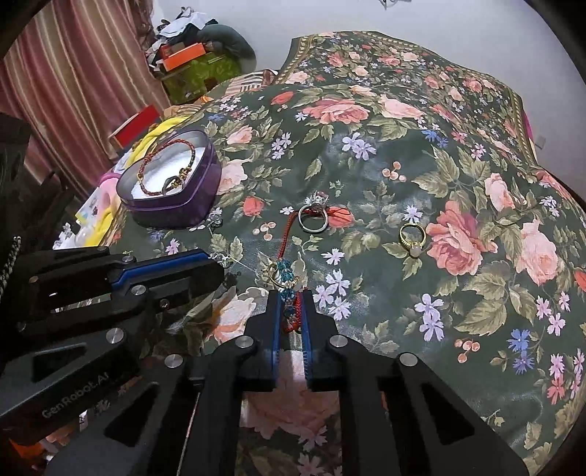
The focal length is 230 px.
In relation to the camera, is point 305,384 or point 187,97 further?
point 187,97

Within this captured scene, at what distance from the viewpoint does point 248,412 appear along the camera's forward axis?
91 mm

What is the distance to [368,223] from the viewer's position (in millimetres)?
149

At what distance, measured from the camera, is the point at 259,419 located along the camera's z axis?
0.089m

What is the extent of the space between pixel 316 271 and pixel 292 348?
0.047 m

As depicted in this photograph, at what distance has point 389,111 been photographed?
18.6 cm

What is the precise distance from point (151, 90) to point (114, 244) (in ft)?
5.724

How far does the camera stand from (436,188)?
139 mm

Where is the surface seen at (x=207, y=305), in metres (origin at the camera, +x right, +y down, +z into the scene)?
(-0.048, 0.039, 0.131)

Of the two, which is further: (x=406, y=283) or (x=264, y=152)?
(x=264, y=152)

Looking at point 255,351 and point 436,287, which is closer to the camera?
point 255,351

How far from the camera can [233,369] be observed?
64 mm

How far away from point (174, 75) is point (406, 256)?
1745mm

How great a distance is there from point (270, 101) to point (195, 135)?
110 mm

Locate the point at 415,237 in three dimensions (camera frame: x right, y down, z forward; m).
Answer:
(0.088, -0.003, 0.135)

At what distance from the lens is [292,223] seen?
15.5 centimetres

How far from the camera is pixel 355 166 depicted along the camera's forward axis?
160mm

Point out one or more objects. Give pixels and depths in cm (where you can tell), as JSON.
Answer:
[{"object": "dark green floral cloth", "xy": [421, 154], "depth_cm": 14.8}, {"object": "orange box", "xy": [182, 55]}, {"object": "green box", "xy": [197, 78], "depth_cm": 111.2}, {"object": "striped pink curtain", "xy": [73, 73]}]
